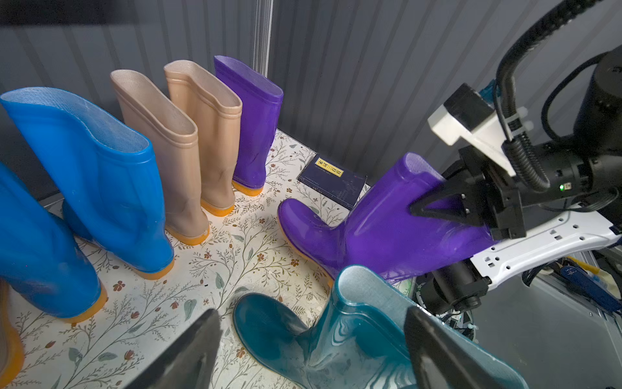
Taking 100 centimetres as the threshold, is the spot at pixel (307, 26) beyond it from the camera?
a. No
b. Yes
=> a
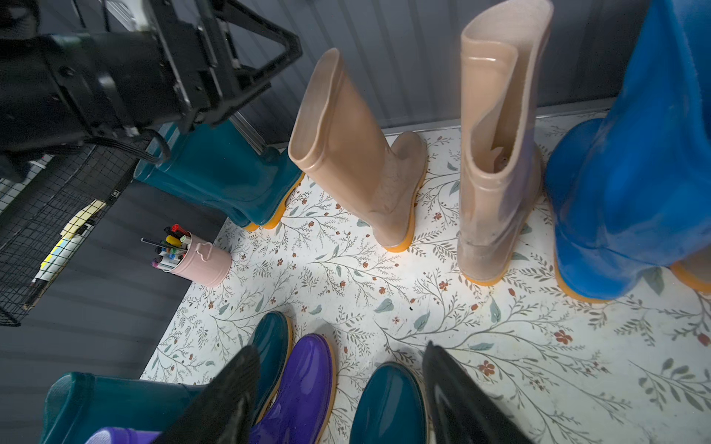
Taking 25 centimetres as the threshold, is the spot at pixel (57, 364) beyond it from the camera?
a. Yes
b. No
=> a
